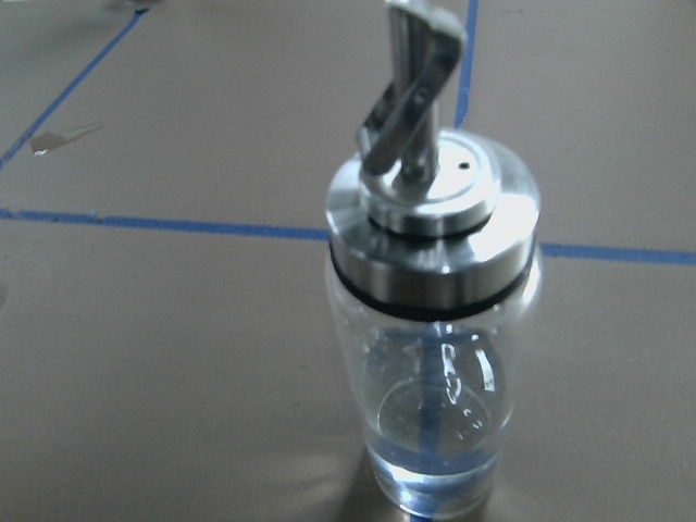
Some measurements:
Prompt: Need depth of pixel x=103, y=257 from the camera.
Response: I'd say 35.5 cm.

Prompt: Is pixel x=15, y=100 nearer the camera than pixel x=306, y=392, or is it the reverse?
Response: Pixel x=306, y=392, by the look of it.

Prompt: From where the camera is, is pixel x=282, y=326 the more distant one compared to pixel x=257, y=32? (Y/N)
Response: N.

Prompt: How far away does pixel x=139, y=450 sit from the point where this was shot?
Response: Approximately 25.9 cm.

